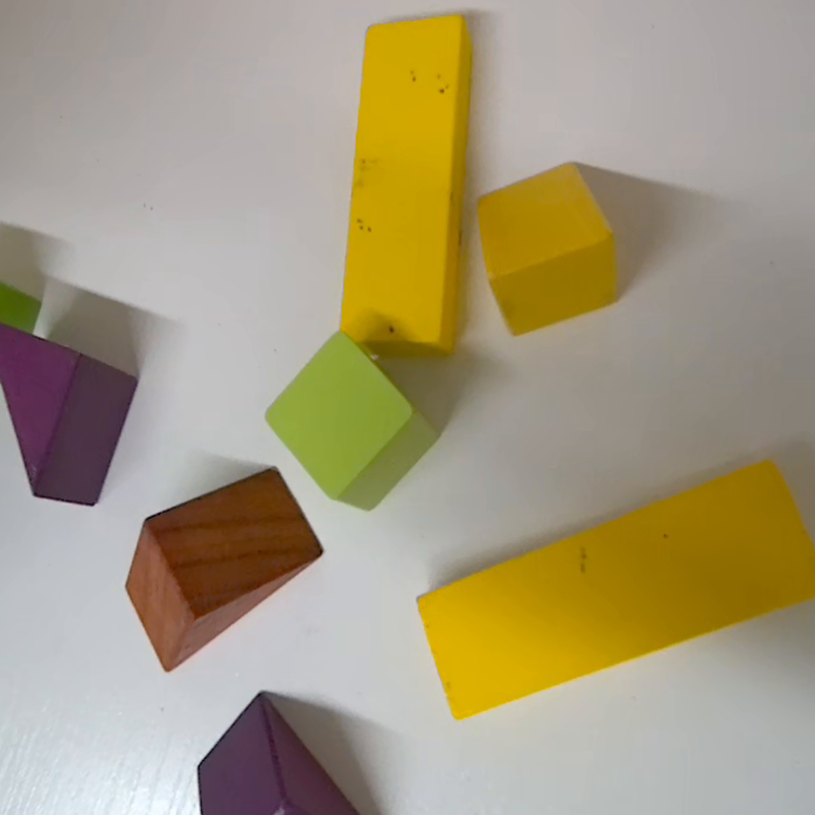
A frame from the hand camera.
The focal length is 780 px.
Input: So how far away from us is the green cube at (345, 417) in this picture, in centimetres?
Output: Maybe 19.7cm.
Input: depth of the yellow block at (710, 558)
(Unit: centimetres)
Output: Roughly 18.1cm.
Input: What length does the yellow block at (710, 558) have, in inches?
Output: Best guess, 3.5in.
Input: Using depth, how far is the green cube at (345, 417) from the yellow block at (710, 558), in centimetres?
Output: That's roughly 9.1cm.
